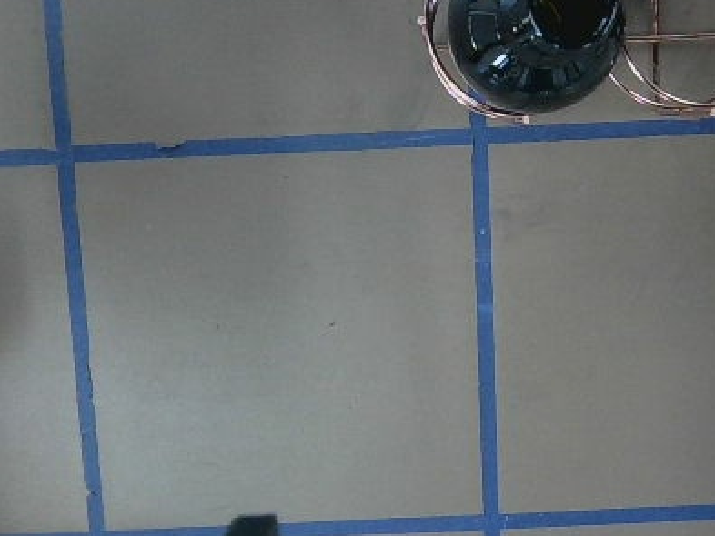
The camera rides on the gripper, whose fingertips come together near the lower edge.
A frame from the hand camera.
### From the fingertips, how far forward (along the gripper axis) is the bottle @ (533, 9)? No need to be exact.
9 centimeters.

